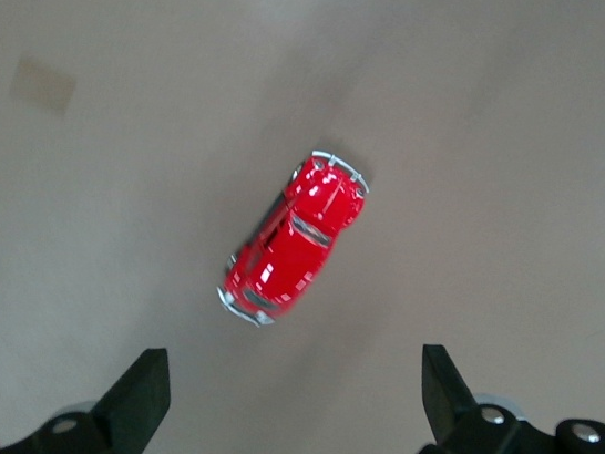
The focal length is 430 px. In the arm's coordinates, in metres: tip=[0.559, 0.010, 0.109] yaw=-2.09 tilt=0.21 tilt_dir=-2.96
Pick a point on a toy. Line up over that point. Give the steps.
Toy: at (295, 239)
Spot straight below the gripper: (286, 267)
Offset right in the picture ≈ 0.006 m
Offset up in the picture ≈ 0.016 m
Picture right, in the arm's axes = (cos(yaw), sin(yaw)) = (cos(-2.09), sin(-2.09)) = (-0.496, -0.868)
Picture up, in the arm's axes = (-sin(yaw), cos(yaw)) = (0.868, -0.496)
Move = offset right · picture right + offset up · picture up = 0.006 · (-0.496, -0.868) + 0.016 · (0.868, -0.496) = (0.011, -0.013) m
Target = tip + move = (0.559, 0.010) + (0.011, -0.013) = (0.570, -0.003) m
Distance to move = √(0.011² + (-0.013)²) = 0.017 m
Lined up before moving (within 0.02 m)? 0.017 < 0.02, so yes
